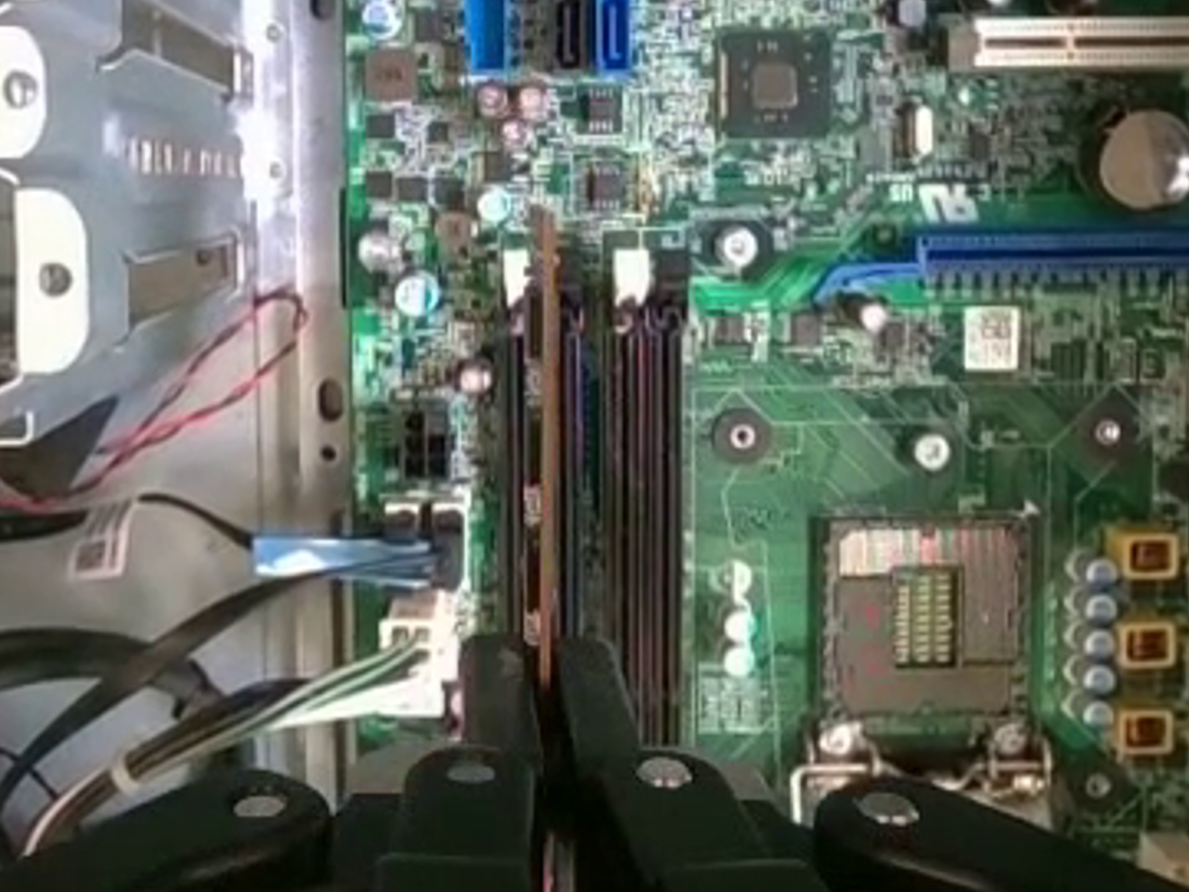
Viewed in portrait after a clockwise quarter-turn, does the square processor socket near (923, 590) lie toward the bottom or top?
=> bottom
If the square processor socket had to be moved to sit on the centre marker, should it go left or right?
=> left
